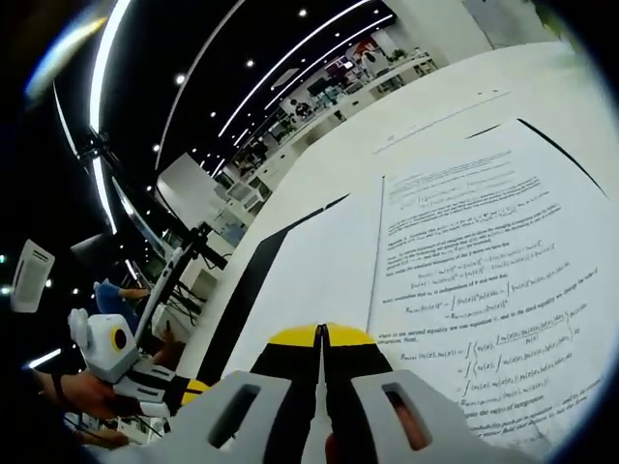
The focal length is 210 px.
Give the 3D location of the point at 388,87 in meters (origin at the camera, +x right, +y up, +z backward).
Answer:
(1.497, 3.125, -3.262)

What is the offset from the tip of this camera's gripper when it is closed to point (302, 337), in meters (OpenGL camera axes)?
(-0.011, 0.012, 0.034)

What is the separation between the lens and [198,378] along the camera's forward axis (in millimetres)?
222

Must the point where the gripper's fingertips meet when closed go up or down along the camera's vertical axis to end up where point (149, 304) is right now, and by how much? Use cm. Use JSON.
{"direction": "down", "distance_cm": 8.5}

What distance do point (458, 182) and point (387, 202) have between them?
7.4 cm

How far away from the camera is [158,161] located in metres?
3.138

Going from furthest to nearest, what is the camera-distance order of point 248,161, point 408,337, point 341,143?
1. point 248,161
2. point 341,143
3. point 408,337

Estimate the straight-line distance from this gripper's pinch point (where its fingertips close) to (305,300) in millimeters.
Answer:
60

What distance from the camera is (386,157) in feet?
0.925

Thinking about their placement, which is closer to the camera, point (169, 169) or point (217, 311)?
point (217, 311)

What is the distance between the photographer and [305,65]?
170.45 inches

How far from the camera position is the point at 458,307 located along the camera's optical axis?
3.21 inches

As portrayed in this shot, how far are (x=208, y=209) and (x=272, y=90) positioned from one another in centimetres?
377.2

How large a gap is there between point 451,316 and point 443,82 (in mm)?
611

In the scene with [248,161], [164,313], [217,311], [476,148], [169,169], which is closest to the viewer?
[476,148]

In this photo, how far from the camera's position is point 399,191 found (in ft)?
0.613

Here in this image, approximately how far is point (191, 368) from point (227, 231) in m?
3.660

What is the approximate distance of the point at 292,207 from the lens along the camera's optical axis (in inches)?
16.95

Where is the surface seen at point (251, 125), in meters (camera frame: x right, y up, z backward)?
(-1.824, 3.126, -4.937)

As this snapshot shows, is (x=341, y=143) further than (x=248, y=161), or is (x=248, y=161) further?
(x=248, y=161)

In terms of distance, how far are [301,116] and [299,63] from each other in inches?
71.97

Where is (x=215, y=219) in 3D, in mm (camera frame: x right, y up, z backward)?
(-2141, 347, -3928)

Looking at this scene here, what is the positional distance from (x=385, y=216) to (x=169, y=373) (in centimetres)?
29.8

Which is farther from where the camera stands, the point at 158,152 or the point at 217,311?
the point at 158,152

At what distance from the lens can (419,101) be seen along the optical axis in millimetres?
368

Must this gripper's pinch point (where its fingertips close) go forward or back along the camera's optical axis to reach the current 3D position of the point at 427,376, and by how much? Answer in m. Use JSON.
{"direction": "back", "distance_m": 0.057}

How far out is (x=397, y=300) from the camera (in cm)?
11.4
